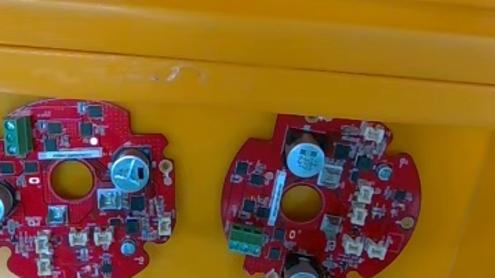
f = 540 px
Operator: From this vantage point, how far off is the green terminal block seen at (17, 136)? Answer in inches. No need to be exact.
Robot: approximately 9 in
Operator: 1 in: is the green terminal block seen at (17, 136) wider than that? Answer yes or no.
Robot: no
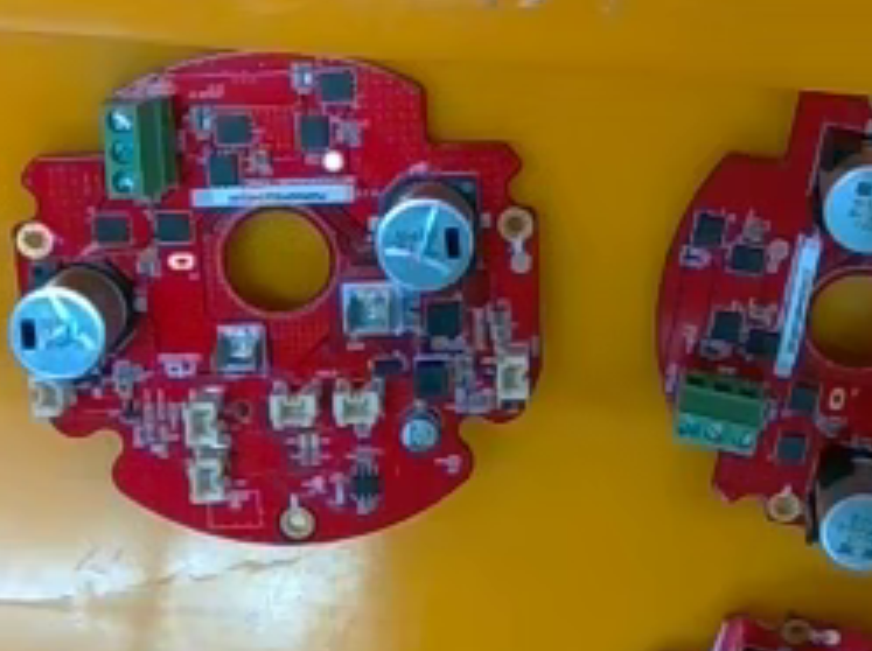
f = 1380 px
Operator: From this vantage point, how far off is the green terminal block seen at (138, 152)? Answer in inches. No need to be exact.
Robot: approximately 9 in
